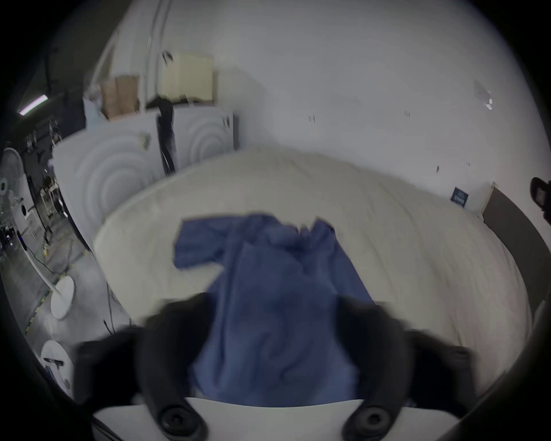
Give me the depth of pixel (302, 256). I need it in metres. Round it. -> approximately 0.29 m
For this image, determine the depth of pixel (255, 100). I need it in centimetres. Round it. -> approximately 106 cm
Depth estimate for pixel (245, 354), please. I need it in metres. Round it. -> approximately 0.16 m
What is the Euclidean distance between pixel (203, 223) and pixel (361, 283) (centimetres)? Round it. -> approximately 36 cm
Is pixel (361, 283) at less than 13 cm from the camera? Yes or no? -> no
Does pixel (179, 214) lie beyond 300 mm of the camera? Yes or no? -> yes
